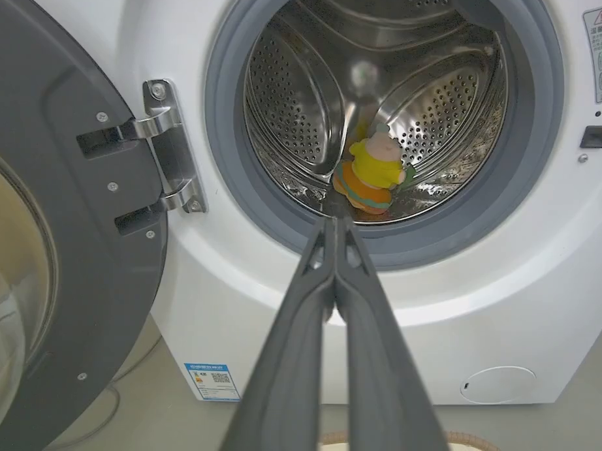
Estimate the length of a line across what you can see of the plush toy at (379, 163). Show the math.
Actual size ≈ 15.4 cm
Edges: (350, 202), (397, 141)
Apparent size = √((397 − 350)² + (202 − 141)²) = 77 px
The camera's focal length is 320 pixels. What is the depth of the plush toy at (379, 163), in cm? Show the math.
Depth = focal length × actual size / apparent size = 320 × 15.4 / 77 = 64.0 cm
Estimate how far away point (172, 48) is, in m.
0.28
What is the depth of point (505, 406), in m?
0.54
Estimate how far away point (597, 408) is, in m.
0.52
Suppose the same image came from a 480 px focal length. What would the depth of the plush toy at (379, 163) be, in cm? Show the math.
Depth = focal length × actual size / apparent size = 480 × 15.4 / 77 = 96.0 cm
